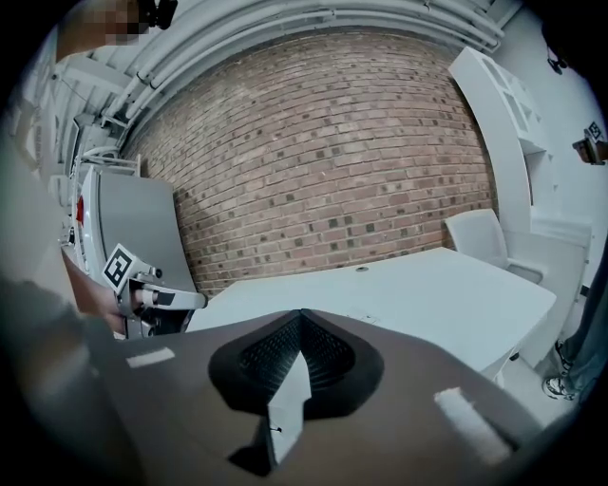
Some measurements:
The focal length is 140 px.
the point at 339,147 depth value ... 24.8 inches
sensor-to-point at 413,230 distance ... 24.6 inches
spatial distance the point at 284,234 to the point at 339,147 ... 21.0 inches
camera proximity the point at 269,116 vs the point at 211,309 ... the point at 211,309
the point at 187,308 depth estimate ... 6.6 inches
